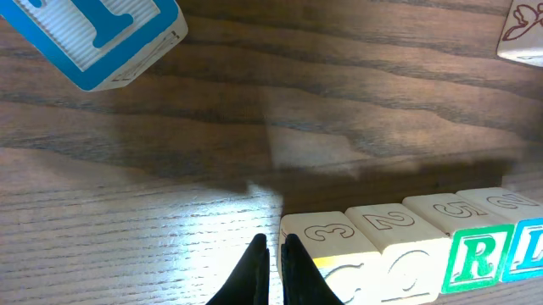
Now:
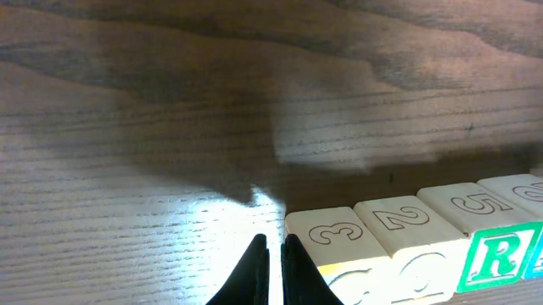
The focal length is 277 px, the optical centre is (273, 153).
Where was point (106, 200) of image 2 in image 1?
[118, 261]
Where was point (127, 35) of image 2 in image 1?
[145, 124]
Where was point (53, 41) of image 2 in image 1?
[83, 131]
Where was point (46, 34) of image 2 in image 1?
[78, 126]
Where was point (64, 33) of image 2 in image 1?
[93, 125]
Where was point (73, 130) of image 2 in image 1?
[93, 202]
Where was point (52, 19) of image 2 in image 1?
[84, 115]
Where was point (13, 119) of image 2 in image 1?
[44, 195]
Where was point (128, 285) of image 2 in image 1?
out of view
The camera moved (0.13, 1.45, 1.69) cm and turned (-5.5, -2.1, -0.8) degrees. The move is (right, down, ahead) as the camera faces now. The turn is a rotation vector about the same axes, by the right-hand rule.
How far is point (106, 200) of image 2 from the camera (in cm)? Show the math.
Same point in image 1: (118, 261)
Lens distortion: small
Without the rotation = (118, 261) rotated by (5.5, 2.1, 0.8) degrees = (134, 228)
Parallax in x = 134 - 106 = 28 px
Pixels from centre = 134 - 273 = -139 px
Depth = (focal length * move right - pixels from centre * move ahead) / parallax = (277 * 0.13 - (-139) * 1.69) / 28 = (36.01 - (-234.91)) / 28 = 270.92 / 28 = 9.7 cm
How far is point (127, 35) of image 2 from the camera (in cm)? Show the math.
Same point in image 1: (145, 124)
Lens distortion: small
Without the rotation = (145, 124) rotated by (5.5, 2.1, 0.8) degrees = (156, 96)
Parallax in y = 96 - 35 = 61 px
Pixels from centre = 96 - 153 = -57 px
Depth = (focal length * move down - pixels from centre * move ahead) / parallax = (277 * 1.45 - (-57) * 1.69) / 61 = (401.65 - (-96.33)) / 61 = 497.98 / 61 = 8.2 cm
